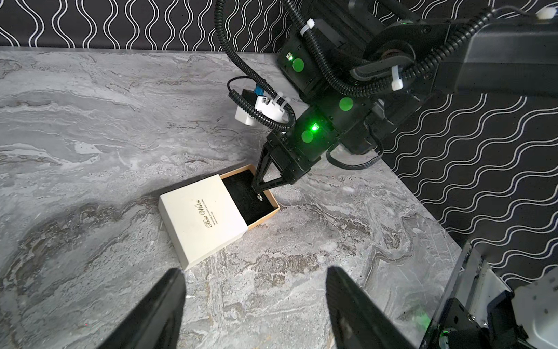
More than 200 millimeters between the camera and the surface at (93, 145)? Answer: yes
Is the surface at (495, 122) more than 300 millimeters from where the picture was taken? Answer: yes
Is the gap between the camera and the surface at (215, 164) smaller than 200 millimeters? Answer: no
How far away does the surface at (413, 44) sit from the point where this was shot? Answer: 229 millimeters
Compute the depth of the surface at (151, 271) in camera coordinates. Answer: 278 millimeters
